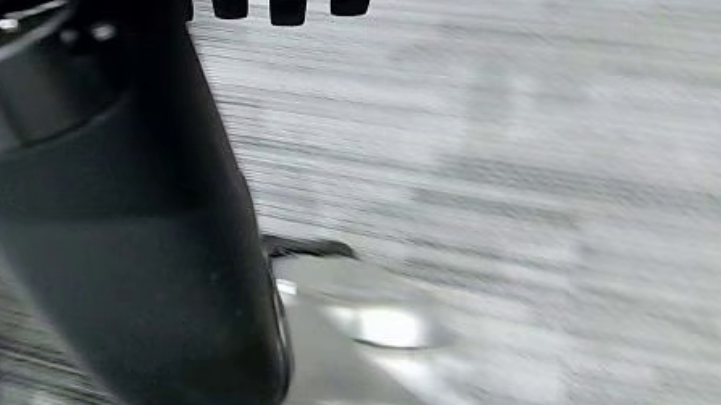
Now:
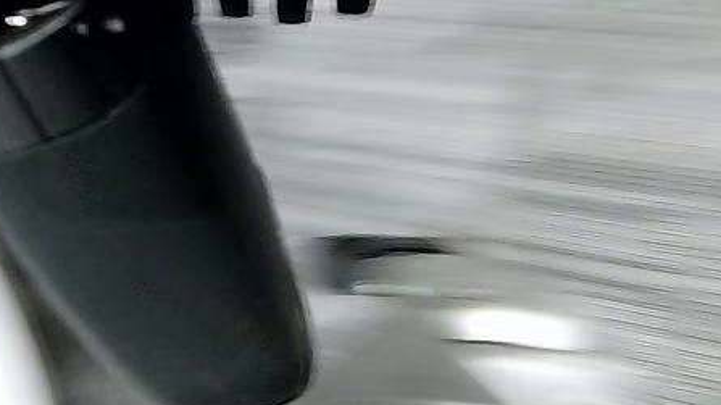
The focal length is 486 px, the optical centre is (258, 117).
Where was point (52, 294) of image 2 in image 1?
on the gripper
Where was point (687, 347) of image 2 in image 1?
[575, 346]
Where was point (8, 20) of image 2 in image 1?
on the gripper
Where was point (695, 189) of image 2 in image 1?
[578, 194]
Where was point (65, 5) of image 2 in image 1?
on the gripper
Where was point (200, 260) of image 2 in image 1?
on the gripper
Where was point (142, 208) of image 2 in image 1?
on the gripper
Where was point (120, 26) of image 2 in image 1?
on the gripper
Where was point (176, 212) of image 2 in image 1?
on the gripper
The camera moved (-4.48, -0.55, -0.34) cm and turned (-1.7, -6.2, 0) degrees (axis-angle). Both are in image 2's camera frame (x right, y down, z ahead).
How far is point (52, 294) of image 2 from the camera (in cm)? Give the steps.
In image 1: it moves with the camera, so can't triangulate
Depth ≈ 6.8 cm
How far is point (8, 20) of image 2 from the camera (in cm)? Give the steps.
In image 1: it moves with the camera, so can't triangulate
Depth ≈ 5.3 cm
